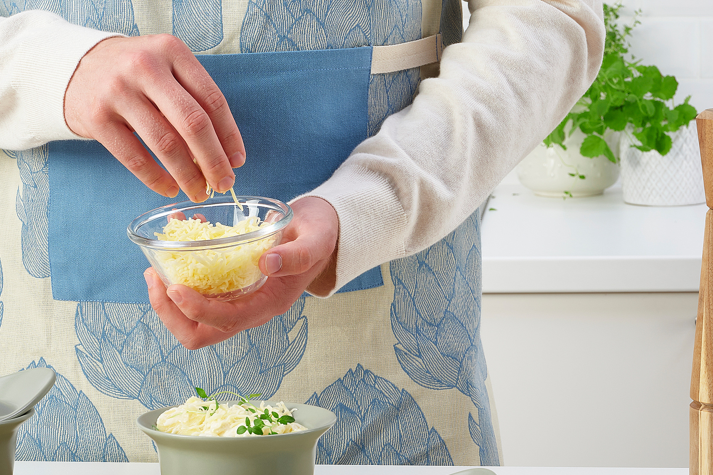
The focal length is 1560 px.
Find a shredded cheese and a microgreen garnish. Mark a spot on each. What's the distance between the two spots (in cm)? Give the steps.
Shredded cheese: pixel (227, 418), depth ≈ 116.9 cm
Microgreen garnish: pixel (249, 407), depth ≈ 118.9 cm
Offset in the image plane ≈ 1.6 cm
Depth offset = 118.9 - 116.9 = 2.0 cm
Total distance = √(offset in the image plane² + depth offset²) = √(1.6² + 2.0²) = 2.6 cm
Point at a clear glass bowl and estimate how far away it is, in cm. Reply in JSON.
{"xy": [217, 254], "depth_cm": 120.0}
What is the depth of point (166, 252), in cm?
119.5
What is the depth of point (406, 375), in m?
1.481
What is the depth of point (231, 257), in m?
1.202
